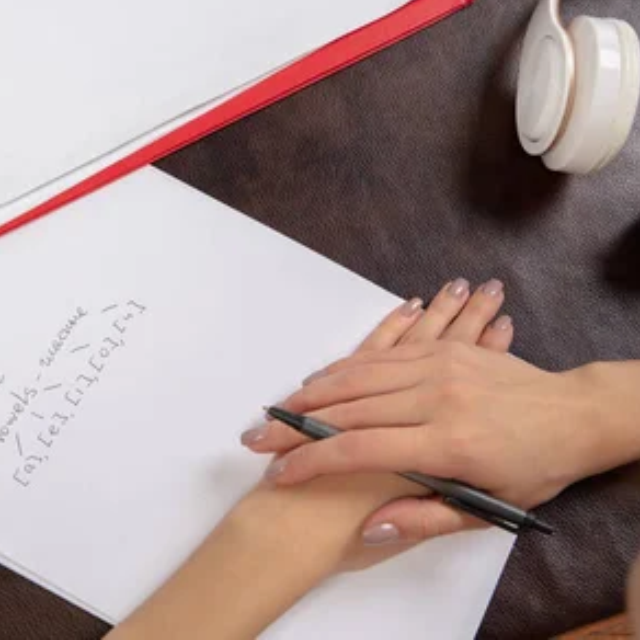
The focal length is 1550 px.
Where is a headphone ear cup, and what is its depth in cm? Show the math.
Location: (599, 95)
Endpoints: (581, 172), (614, 20)
Apparent size = √((614 − 581)² + (172 − 20)²) = 156 px
Real size ≈ 7.9 cm
Depth = focal length × real size / apparent size = 1550 × 7.9 / 156 = 78.5 cm
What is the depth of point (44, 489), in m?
0.786
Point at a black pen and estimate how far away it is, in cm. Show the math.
Location: (432, 483)
Endpoints: (268, 408), (549, 533)
Apparent size = √((549 − 268)² + (533 − 408)²) = 308 px
Real size ≈ 15.4 cm
Depth = focal length × real size / apparent size = 1550 × 15.4 / 308 = 77.5 cm
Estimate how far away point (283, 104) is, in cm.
86.0
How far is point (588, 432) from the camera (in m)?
0.788
